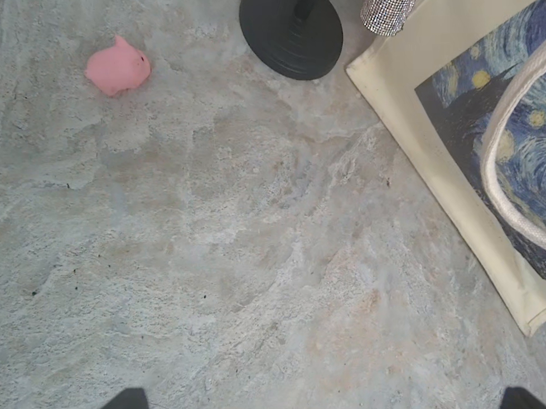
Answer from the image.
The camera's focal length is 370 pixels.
<question>need width of the pink toy located at (117, 67)</question>
<answer>about 0.040 m</answer>
<question>Distance from camera: which is greater, the pink toy located at (117, 67) or the black round stand located at (299, 47)?</question>
<answer>the black round stand</answer>
